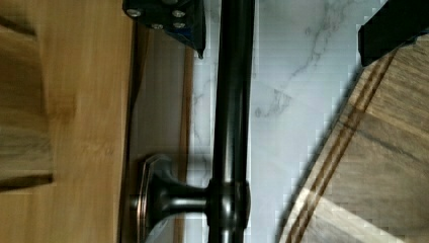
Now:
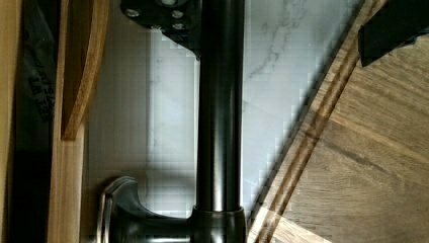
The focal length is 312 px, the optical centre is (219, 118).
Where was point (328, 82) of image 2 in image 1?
[364, 79]
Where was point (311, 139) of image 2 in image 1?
[348, 129]
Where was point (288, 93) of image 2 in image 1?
[328, 89]
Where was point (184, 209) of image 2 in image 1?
hidden
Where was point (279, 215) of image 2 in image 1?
[319, 195]
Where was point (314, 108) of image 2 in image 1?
[351, 102]
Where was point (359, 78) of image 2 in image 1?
[393, 75]
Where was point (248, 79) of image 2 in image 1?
[291, 78]
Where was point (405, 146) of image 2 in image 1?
out of view
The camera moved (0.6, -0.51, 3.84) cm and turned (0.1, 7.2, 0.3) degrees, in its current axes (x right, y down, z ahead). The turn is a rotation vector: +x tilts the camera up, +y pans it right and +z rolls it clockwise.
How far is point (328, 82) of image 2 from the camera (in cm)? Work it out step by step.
Match in image 1: (364, 79)
Lens distortion: small
With the camera's turn undone = (364, 79) rotated by (-0.1, -7.2, -0.3) degrees = (319, 81)
Disparity in x = 319 − 328 = -9 px, too small to triangulate
Estimated depth ≈ 21.1 cm
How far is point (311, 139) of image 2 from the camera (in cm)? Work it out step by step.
Match in image 1: (348, 129)
Lens distortion: small
With the camera's turn undone = (348, 129) rotated by (-0.1, -7.2, -0.3) degrees = (304, 129)
Disparity in y = 129 − 139 = -10 px
Pixels from centre = 129 − 118 = 11 px
Depth = (focal length × move down − pixels from centre × move ahead) ÷ disparity = (312 × (-0.51) − 11 × 3.84) ÷ (-10) = (-159.12 − 42.24) ÷ (-10) = -201.36 ÷ (-10) = 20.1 cm
